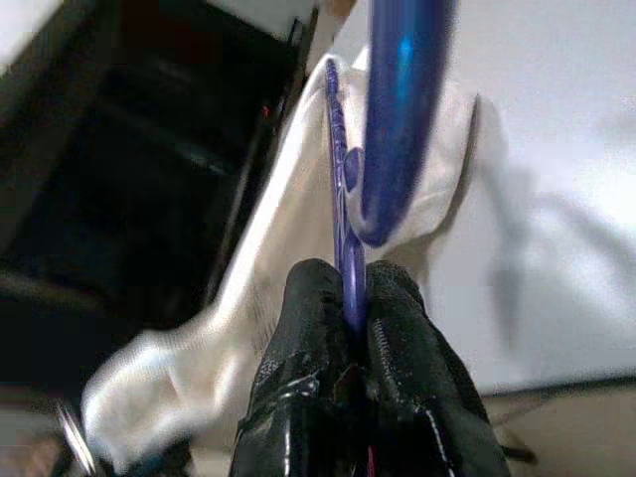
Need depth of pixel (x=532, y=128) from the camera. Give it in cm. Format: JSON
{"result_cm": 20.0}
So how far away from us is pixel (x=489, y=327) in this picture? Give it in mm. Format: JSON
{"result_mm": 181}
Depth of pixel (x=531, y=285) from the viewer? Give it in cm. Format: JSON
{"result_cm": 16.9}
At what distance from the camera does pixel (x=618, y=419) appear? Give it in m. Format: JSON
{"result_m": 0.121}
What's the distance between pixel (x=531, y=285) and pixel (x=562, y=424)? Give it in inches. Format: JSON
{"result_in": 2.2}
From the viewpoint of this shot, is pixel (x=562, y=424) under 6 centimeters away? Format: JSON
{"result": false}
